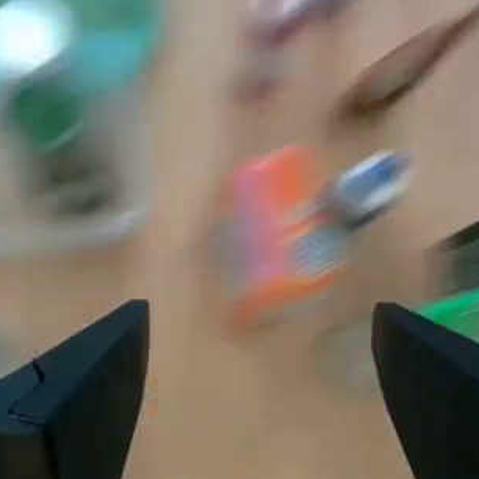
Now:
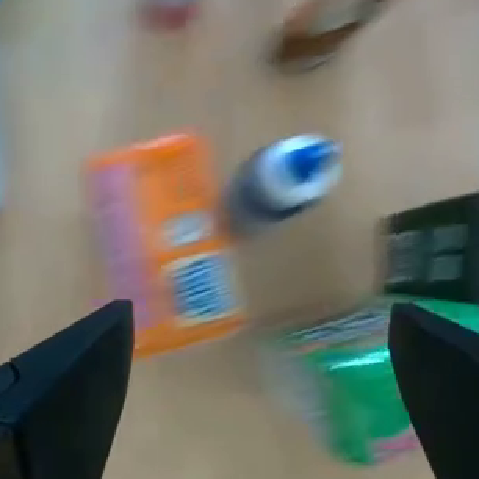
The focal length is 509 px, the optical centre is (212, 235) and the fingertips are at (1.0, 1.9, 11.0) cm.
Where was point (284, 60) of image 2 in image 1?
[352, 118]
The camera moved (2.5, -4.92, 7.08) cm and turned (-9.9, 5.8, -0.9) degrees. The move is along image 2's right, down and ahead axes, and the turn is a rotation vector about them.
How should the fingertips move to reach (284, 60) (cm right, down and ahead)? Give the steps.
Match in image 1: (352, 118)
Lens distortion: small
Without the rotation = (352, 118) rotated by (9.9, -5.8, 0.9) degrees = (307, 26)
Shift in y = 26 - 60 = -34 px
Pixels from centre = 26 - 235 = -209 px
Depth = (focal length * move down - pixels from centre * move ahead) / shift = (509 * (-4.92) - (-209) * 7.08) / (-34) = (-2504.28 - (-1479.72)) / (-34) = -1024.56 / (-34) = 30.1 cm
Right of the camera = (x - centre x) * depth / focal length = (284 - 212) * 30.1 / 509 = 4.3 cm
Down from the camera = (y - centre y) * depth / focal length = (60 - 235) * 30.1 / 509 = -10.3 cm
Offset = (right, down, depth) - fingertips = (4.3, -10.3, 30.1) - (1.0, 1.9, 11.0) = (3.3, -12.2, 19.1) cm
Between the fingers? no
